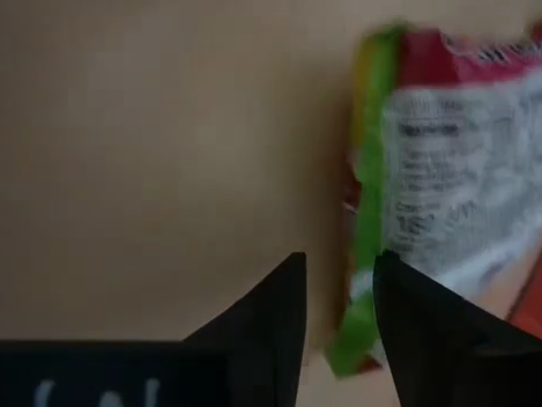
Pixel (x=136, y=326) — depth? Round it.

10 cm

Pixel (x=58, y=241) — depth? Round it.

8 cm

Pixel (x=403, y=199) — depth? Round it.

10 cm

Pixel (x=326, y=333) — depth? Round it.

14 cm

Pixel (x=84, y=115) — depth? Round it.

8 cm

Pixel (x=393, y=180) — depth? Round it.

10 cm

